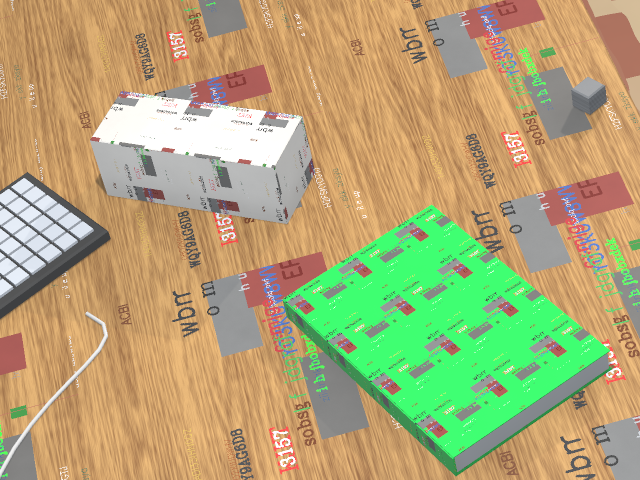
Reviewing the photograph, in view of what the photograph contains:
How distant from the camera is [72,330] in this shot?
1894 millimetres

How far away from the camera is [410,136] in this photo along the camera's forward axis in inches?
78.86

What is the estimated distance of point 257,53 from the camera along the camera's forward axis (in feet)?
6.984

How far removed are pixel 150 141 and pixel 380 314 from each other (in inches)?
11.54

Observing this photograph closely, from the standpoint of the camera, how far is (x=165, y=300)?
1.902 meters

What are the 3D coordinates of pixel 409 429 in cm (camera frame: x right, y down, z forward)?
(7.4, 15.7, 174.1)

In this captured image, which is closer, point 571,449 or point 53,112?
point 571,449

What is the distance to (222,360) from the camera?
1.838m

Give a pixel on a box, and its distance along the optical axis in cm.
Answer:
[204,156], 192.0 cm

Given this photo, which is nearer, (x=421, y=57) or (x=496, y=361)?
(x=496, y=361)

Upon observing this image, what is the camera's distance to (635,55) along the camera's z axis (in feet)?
9.856

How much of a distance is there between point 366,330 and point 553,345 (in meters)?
0.162

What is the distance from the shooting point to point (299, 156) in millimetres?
1947

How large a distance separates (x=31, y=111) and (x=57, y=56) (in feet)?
0.278

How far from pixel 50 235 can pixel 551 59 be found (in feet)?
1.685

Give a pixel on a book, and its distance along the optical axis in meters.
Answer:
(446, 338), 1.781 meters

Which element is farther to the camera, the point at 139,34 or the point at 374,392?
the point at 139,34

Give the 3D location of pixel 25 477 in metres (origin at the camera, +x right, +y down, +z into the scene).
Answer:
(-0.249, 0.201, 1.780)

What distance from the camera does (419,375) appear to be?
1756 mm
